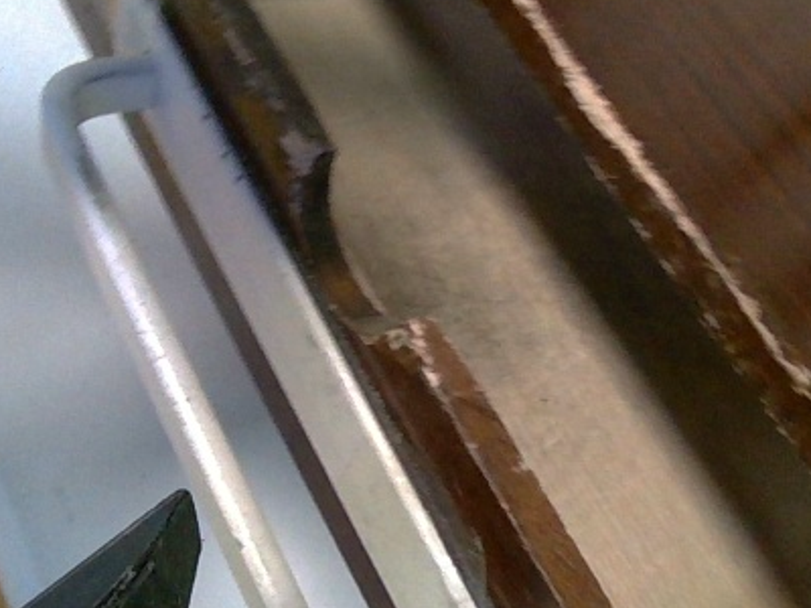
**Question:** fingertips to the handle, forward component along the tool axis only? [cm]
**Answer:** 11.9 centimeters

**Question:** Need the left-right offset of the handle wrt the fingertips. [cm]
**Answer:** Left: 9.0 centimeters

